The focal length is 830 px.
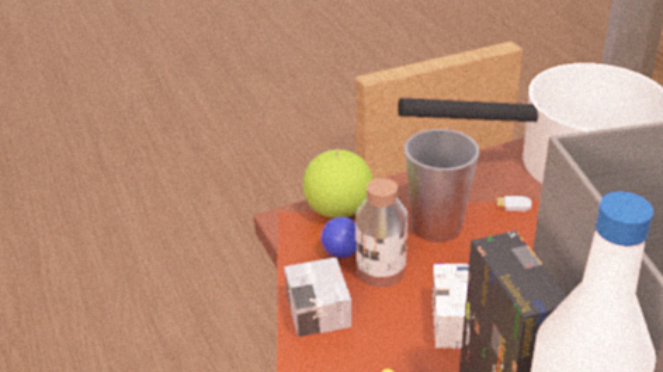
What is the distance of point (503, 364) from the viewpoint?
2.077 ft

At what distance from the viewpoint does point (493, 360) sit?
0.651 meters

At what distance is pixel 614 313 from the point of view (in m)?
0.491

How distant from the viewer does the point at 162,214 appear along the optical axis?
98.31 inches

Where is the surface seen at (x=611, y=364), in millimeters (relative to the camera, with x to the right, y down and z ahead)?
(171, 109, 498)

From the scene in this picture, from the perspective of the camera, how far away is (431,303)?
0.835 meters

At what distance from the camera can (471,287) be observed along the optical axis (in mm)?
668

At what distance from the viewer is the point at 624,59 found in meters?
2.656

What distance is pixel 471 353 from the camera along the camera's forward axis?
2.291 feet

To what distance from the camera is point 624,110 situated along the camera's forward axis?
1052mm
